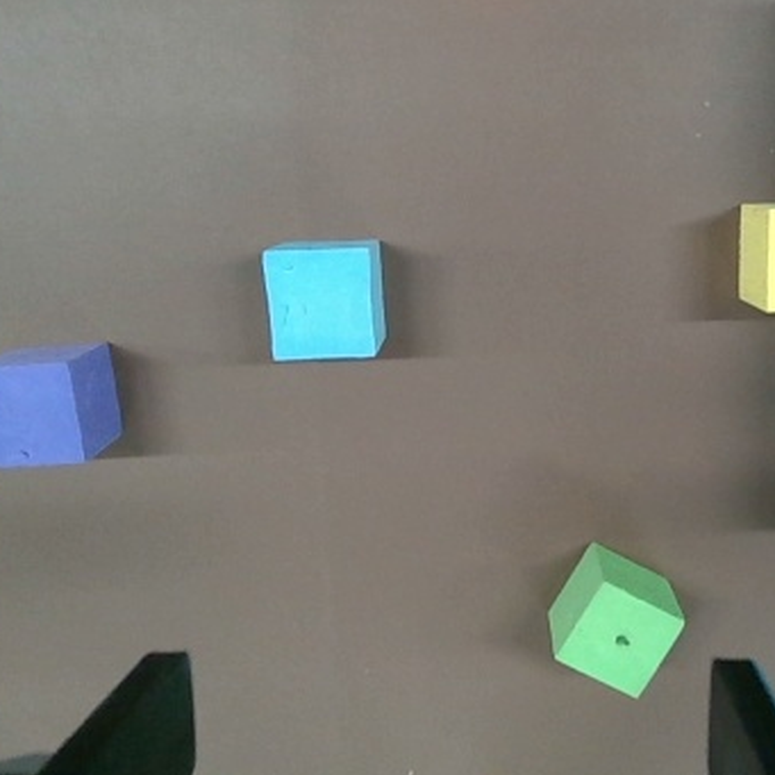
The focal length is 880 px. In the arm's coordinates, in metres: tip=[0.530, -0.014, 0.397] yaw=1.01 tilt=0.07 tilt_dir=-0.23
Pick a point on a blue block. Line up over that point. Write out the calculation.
Blue block: pixel (39, 401)
Where the gripper would land: (480, 339)
Offset right in the picture ≈ -0.252 m
Offset up in the picture ≈ -0.022 m
Picture right, in the arm's axes = (cos(yaw), sin(yaw)) = (cos(1.01), sin(1.01)) = (0.532, 0.847)
Picture up, in the arm's axes = (-sin(yaw), cos(yaw)) = (-0.847, 0.532)
Move = offset right × picture right + offset up × picture up = -0.252 × (0.532, 0.847) + (-0.022) × (-0.847, 0.532) = (-0.115, -0.225) m
New position = tip + move = (0.530, -0.014) + (-0.115, -0.225) = (0.415, -0.239) m
Distance to move = √((-0.115)² + (-0.225)²) = 0.253 m
Lined up already (within 0.02 m)? 0.253 ≥ 0.02, so no
